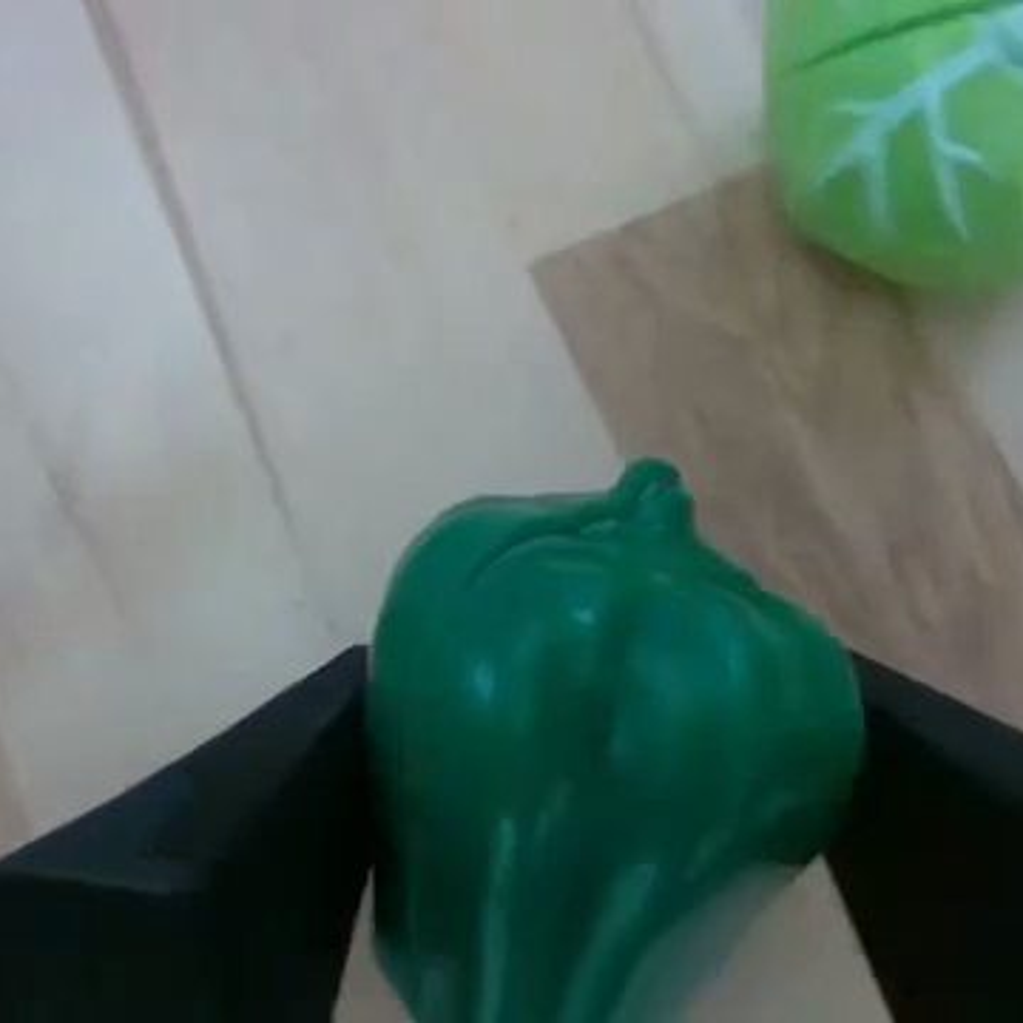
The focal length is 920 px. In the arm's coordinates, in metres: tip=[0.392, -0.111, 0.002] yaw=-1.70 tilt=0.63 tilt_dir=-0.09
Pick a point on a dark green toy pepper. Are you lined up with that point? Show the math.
Dark green toy pepper: at (603, 743)
Where the gripper would land if lowered vertically: (582, 682)
Gap right in the image: about 0.000 m
Gap up in the image: about -0.009 m
Image right, in the arm's axes = (cos(yaw), sin(yaw)) = (cos(-1.70), sin(-1.70)) = (-0.129, -0.992)
Image up, in the arm's axes = (-sin(yaw), cos(yaw)) = (0.992, -0.129)
Move = gap right * image right + gap up * image up = 0.000 * (-0.129, -0.992) + (-0.009) * (0.992, -0.129) = (-0.009, 0.001) m
Target = tip + move = (0.392, -0.111) + (-0.009, 0.001) = (0.383, -0.110) m
Length of the move = sqrt((-0.009)^2 + 0.001^2) = 0.009 m
Lined up (within 0.02 m)? 0.009 < 0.02, so yes
